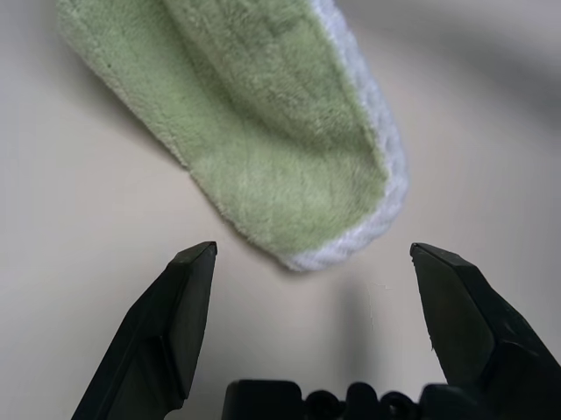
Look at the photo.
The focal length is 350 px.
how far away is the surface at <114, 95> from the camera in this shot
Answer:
8.3 inches, roughly.
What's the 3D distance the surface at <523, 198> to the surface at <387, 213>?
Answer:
It's about 5.1 inches.
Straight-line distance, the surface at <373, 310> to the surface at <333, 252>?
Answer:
I get 1.6 inches.
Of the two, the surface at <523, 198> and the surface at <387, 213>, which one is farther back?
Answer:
The more distant is the surface at <523, 198>.
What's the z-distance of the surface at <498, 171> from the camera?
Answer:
The camera is 8.9 inches from the surface at <498, 171>.
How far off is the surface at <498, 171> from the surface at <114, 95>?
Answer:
About 9.8 inches apart.
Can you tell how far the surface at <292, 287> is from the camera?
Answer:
Approximately 6.8 inches.
